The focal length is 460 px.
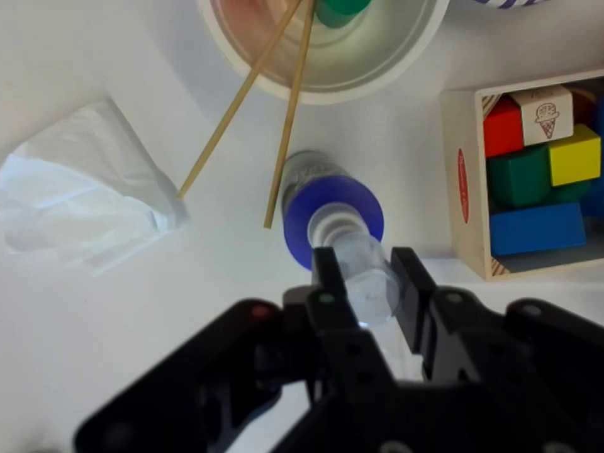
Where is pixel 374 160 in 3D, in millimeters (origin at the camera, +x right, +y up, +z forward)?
(56, 52, 366)

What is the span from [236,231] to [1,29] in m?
0.22

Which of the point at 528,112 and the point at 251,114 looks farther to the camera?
the point at 251,114

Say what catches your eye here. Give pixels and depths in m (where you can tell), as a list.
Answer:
- lid [370, 284]: 0.151 m
- bowl [350, 95]: 0.296 m
- spray bottle [330, 191]

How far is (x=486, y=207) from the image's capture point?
0.32 meters

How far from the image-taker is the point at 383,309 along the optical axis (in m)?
0.15

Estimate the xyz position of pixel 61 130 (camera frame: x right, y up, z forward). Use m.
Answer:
(-0.170, 0.068, 0.318)

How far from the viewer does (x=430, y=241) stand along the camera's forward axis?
0.39m

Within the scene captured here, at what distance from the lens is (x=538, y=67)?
1.168ft

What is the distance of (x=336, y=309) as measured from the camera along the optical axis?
0.12 meters

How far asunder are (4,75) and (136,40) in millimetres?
101

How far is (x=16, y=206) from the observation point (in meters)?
0.34

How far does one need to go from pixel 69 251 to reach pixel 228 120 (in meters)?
0.19

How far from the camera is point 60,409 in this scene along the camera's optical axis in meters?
0.41

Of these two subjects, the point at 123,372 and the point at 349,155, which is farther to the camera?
the point at 123,372

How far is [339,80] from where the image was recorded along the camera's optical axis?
12.28 inches

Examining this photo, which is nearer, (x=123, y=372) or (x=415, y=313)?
(x=415, y=313)

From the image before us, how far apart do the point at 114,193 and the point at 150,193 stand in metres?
0.03
